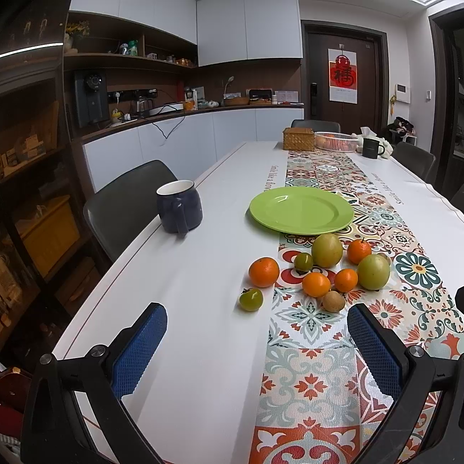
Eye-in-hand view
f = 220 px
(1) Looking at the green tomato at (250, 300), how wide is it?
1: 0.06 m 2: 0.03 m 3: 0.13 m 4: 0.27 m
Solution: 2
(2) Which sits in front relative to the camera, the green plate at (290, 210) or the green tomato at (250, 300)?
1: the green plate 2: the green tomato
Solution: 2
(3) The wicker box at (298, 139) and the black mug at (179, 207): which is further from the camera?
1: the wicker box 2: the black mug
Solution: 1
